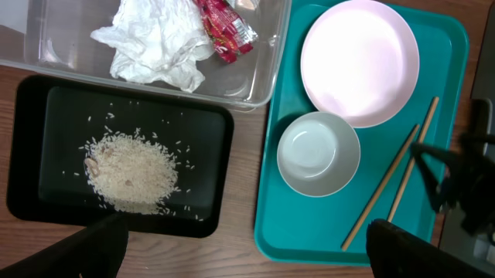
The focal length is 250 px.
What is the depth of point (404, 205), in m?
0.424
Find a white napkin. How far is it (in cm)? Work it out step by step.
Pixel: (157, 35)
Opposite edges: (98, 29), (213, 50)
Apparent size = √((213 − 98)² + (50 − 29)²) = 117 px
Actual size ≈ 15.4 cm
Distance = focal length × actual size / apparent size = 250 × 15.4 / 117 = 32.9 cm
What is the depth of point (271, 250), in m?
0.402
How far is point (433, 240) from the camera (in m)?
0.441
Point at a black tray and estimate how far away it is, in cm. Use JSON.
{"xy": [50, 195], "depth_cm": 36.0}
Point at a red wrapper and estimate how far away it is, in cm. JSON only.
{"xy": [233, 35], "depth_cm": 34.0}
